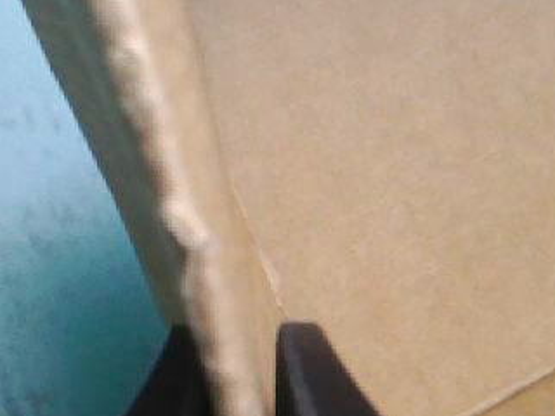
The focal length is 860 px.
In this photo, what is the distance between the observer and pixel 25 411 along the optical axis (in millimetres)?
305

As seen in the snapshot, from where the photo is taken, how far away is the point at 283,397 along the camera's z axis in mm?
99

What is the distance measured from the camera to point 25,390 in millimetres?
307

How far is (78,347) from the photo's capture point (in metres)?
0.32

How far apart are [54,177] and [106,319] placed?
0.06m

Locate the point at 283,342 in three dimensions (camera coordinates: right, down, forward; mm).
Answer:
(1, 17, 109)

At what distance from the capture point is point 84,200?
33.3cm

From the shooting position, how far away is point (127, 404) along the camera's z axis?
12.45 inches

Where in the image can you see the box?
(476, 101)

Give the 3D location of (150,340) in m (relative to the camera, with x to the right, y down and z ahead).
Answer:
(-0.048, 0.050, 0.325)

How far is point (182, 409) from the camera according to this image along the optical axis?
0.09m

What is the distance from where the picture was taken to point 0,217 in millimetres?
322
